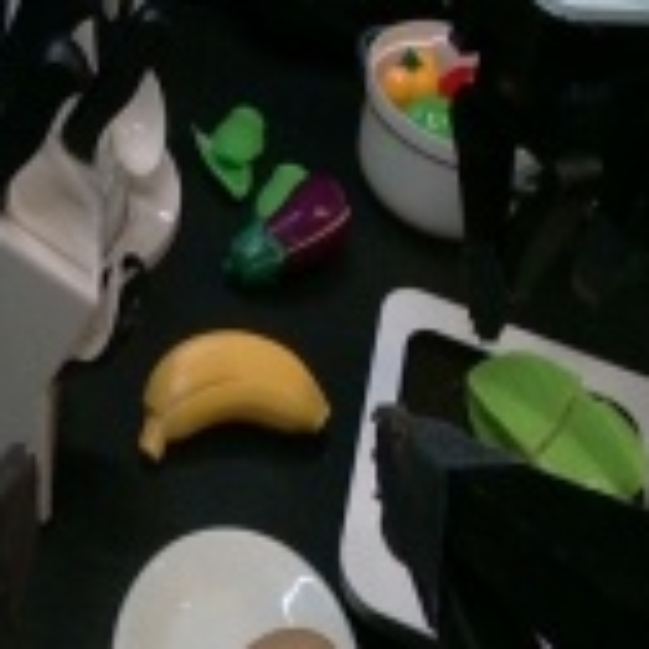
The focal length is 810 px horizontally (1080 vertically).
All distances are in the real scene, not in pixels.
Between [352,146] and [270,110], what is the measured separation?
0.207 feet

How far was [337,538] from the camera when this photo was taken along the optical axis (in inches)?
15.35

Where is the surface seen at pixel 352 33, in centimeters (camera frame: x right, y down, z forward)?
(2.1, -17.2, 64.8)

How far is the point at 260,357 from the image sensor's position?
40.3 centimetres

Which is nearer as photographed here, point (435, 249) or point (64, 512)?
point (64, 512)

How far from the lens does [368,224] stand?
536 millimetres

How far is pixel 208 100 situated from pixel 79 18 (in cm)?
31.8

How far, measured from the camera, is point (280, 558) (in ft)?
1.180

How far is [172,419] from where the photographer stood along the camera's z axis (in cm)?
38.7

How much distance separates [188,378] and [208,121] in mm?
222

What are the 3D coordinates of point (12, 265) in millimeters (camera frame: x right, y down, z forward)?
(-109, -16, 272)

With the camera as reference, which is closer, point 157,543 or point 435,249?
point 157,543

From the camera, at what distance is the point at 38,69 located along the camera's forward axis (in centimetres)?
24.3

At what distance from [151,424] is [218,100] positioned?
258 mm

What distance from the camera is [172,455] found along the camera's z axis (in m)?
0.395

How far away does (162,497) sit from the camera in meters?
0.380

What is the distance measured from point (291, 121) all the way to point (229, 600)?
31.6 cm

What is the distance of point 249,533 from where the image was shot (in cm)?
36.2

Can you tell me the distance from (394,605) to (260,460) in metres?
0.097

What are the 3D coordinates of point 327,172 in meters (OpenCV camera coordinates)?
(0.000, -0.078, 0.563)
